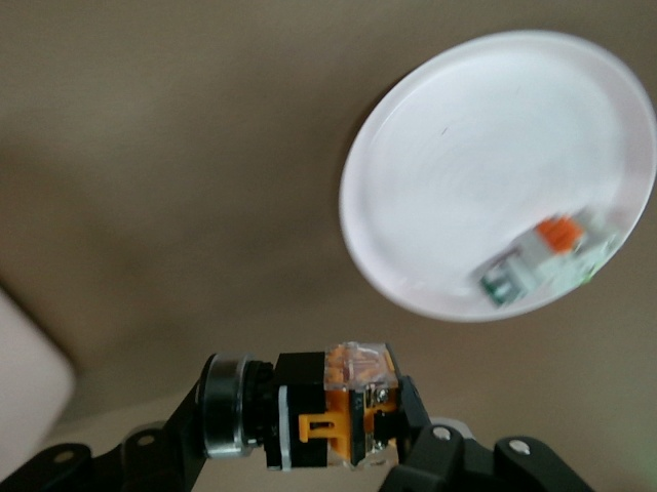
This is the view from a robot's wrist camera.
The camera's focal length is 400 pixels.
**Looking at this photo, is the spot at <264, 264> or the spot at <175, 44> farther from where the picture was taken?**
The spot at <264, 264>.

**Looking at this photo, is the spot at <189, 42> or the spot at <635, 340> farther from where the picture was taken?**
The spot at <635, 340>.

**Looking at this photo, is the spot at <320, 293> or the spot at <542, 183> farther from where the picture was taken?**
The spot at <320, 293>.

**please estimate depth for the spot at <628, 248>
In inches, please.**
10.8 inches.

